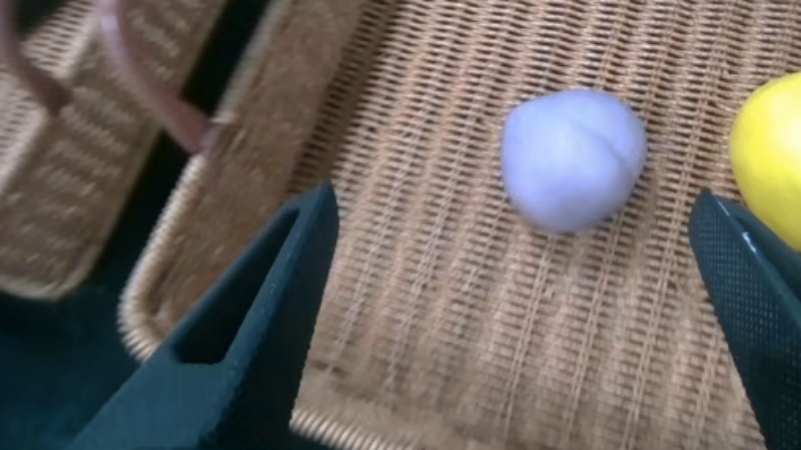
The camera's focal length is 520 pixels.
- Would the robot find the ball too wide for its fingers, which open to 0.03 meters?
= yes
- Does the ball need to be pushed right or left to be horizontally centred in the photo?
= left
